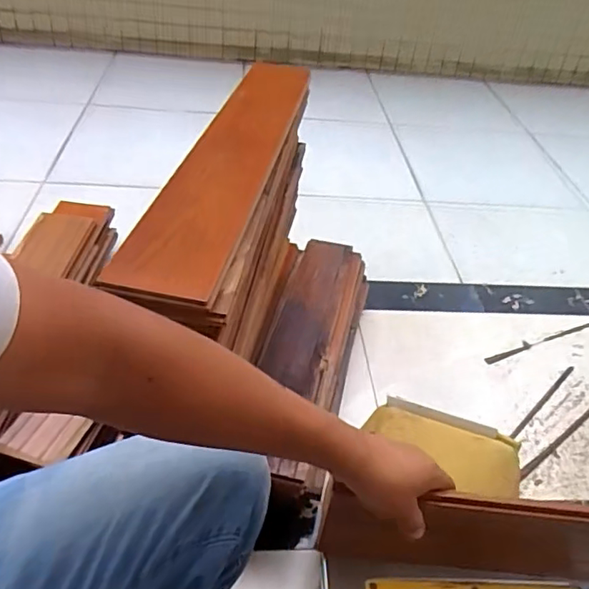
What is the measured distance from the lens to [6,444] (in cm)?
85.9

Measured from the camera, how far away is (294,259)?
1.35 m

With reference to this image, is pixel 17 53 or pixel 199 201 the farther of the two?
pixel 17 53

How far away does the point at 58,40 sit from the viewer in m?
2.31

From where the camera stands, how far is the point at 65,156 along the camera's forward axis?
5.611 ft

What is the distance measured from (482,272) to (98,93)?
4.886 feet

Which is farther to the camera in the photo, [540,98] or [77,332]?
[540,98]

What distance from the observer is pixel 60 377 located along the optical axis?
34.3cm

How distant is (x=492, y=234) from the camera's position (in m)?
1.60

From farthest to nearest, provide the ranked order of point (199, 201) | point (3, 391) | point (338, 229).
point (338, 229)
point (199, 201)
point (3, 391)

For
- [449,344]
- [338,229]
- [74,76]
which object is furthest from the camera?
[74,76]

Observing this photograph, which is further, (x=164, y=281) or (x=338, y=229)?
(x=338, y=229)

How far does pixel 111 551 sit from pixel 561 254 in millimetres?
1417

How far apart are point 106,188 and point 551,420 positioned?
1323 mm

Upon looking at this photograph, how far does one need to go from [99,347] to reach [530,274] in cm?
135.3

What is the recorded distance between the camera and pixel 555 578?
608 mm

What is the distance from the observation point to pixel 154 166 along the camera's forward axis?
169.9cm

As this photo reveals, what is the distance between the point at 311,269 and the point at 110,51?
183.0 centimetres

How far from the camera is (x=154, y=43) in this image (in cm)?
238.9

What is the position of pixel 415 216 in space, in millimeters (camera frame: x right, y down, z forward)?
(363, -233, 1667)

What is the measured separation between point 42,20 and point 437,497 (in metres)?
2.43

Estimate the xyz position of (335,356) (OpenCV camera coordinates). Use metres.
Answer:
(0.073, 0.110, 0.992)

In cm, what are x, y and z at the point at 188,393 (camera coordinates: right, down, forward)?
(-7.6, 7.1, 40.0)
